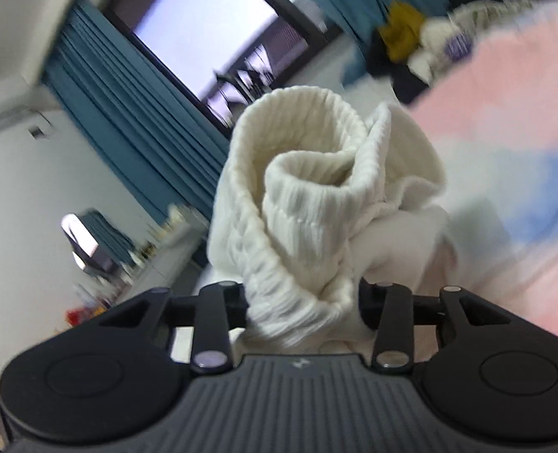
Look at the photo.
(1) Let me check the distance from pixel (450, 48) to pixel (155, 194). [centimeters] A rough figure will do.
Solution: 209 centimeters
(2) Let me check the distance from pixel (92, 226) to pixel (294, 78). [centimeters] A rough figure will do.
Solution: 161 centimeters
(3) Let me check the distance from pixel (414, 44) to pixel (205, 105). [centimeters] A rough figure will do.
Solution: 146 centimeters
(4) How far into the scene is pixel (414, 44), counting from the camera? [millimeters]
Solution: 956 millimeters
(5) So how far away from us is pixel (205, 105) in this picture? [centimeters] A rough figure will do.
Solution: 199 centimeters
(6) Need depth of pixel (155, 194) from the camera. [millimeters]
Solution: 2211 millimeters
